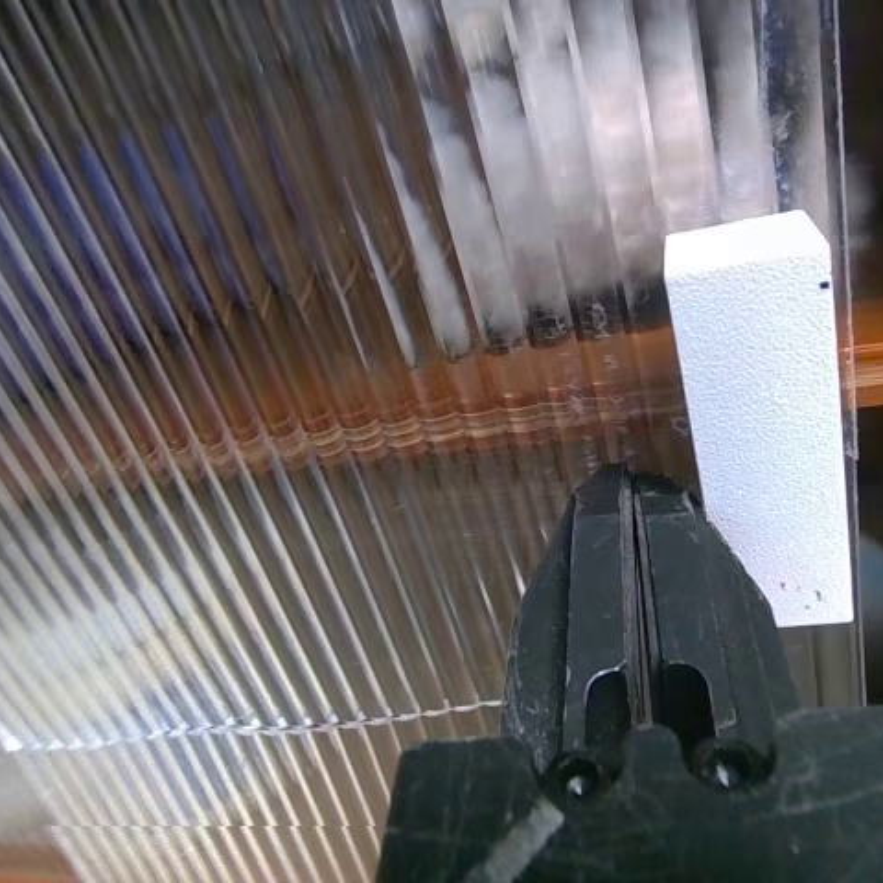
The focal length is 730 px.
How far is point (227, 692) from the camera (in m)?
0.19
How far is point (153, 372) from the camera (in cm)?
14.5
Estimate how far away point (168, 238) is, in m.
0.13
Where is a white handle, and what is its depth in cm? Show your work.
Position in the image: (762, 403)
Opposite edges: (690, 426), (841, 415)
Span in the image = sqrt((841 - 690)^2 + (426 - 415)^2) = 151 px
Physical span ≈ 2.0 cm
Depth = focal length * physical span / span in the image = 730 * 2.0 / 151 = 9.7 cm
